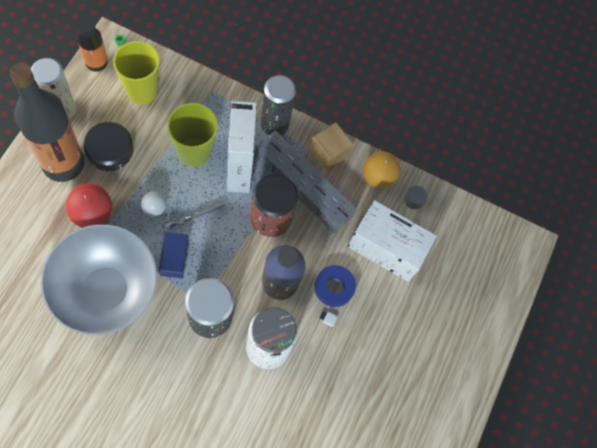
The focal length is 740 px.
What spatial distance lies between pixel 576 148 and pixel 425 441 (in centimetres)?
129.7

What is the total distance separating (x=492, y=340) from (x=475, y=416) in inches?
5.23

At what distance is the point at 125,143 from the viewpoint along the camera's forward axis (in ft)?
4.213

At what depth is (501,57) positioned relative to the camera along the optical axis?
7.471 feet

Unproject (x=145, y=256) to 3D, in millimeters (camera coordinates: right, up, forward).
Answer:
(-253, -53, 1206)

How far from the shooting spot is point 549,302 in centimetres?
202.0

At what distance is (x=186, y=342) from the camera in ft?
3.973

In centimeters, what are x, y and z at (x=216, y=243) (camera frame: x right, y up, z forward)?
(-14.2, -3.3, 127.5)

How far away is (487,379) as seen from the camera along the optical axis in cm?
124.2

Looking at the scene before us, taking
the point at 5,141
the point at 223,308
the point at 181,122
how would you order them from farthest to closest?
the point at 5,141
the point at 181,122
the point at 223,308

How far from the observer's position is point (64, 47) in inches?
84.22

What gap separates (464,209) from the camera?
4.413ft

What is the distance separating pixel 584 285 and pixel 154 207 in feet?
4.313

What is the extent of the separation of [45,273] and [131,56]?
0.417 m

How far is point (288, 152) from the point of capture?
1.304 meters

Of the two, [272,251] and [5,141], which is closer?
[272,251]
